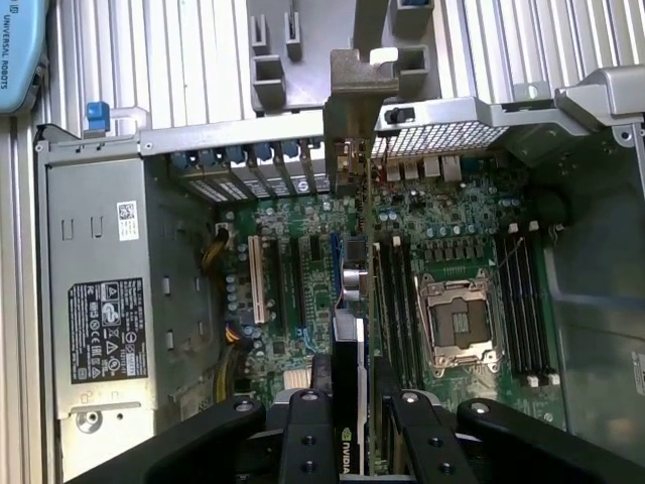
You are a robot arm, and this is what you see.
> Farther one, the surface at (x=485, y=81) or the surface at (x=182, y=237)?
surface at (x=485, y=81)
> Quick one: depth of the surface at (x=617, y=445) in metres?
0.313
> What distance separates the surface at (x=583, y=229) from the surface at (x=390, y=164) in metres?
0.177
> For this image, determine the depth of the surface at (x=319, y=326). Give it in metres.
0.397
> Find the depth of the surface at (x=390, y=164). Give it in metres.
0.387
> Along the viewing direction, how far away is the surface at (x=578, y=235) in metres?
0.347
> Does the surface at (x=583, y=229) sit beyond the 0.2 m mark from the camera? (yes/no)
yes
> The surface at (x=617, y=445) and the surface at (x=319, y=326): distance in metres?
0.263
